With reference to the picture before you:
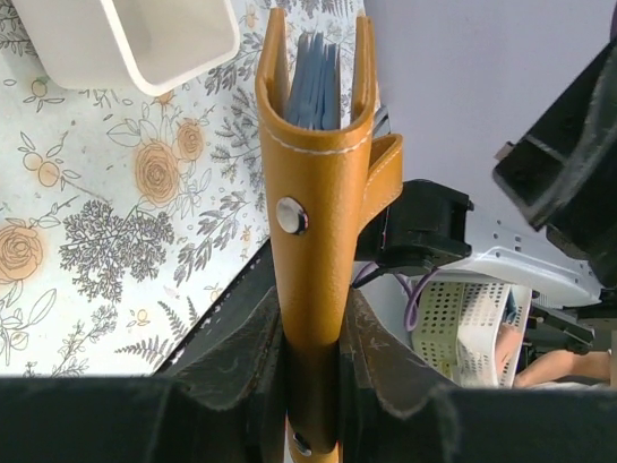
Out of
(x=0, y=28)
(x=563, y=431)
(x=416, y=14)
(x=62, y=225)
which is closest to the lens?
(x=563, y=431)

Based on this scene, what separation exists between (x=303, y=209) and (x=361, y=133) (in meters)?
0.016

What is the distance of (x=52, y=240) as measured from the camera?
0.249 m

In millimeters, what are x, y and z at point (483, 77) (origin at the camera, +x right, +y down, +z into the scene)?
(254, -222, 696)

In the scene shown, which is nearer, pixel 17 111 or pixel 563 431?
pixel 563 431

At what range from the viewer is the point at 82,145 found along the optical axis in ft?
0.870

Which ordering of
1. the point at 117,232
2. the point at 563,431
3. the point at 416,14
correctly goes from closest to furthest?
the point at 563,431 < the point at 117,232 < the point at 416,14

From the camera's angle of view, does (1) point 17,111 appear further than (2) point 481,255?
No

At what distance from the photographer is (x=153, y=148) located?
314 mm

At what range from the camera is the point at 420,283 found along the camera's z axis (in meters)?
0.763

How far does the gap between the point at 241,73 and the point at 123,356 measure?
0.241 metres

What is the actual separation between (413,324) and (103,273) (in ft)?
2.294

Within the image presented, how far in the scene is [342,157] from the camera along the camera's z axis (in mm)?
75

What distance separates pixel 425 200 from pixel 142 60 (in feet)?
0.900

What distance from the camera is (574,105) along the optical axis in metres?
0.209

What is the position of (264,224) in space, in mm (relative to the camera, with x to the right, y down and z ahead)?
(-39, -6, 435)

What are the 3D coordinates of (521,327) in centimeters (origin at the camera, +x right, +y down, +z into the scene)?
(45.1, 20.3, 100.9)

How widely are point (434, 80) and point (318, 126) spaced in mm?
702

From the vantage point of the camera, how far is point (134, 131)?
29.9 cm

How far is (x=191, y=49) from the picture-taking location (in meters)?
0.282

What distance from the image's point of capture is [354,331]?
10.2 cm

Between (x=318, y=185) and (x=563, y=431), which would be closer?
(x=563, y=431)

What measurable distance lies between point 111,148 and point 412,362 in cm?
24.9
